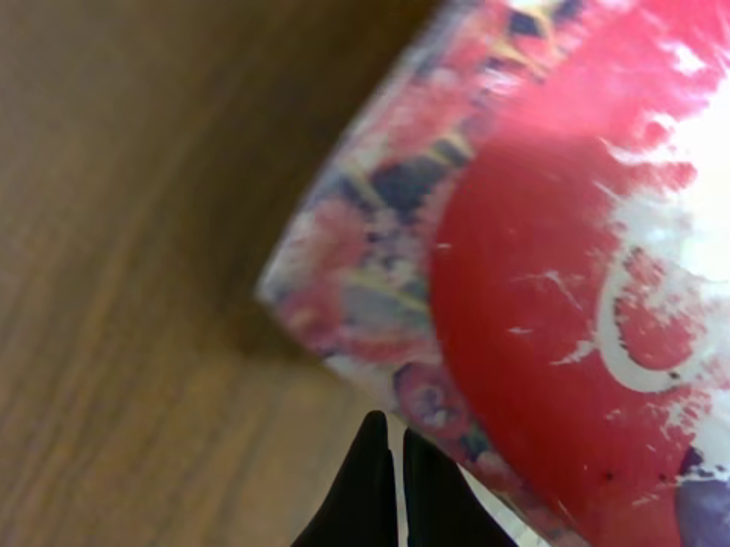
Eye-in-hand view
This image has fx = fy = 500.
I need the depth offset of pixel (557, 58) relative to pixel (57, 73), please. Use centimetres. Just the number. -7.5
